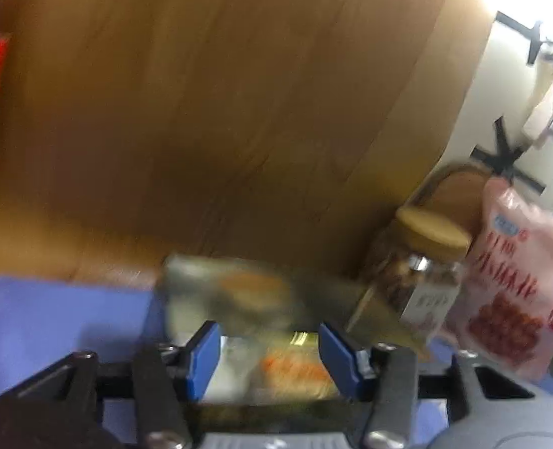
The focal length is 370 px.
> What depth would a depth sensor at the camera report for point (248, 48)? Use centimetres.
27.4
> For this image, determine the depth of point (57, 380). Use centimetres.
7.3
> What's the distance from my viewpoint to point (526, 213)? Use centimetres.
40.4
> Camera distance of point (249, 89)? Use centimetres.
29.3
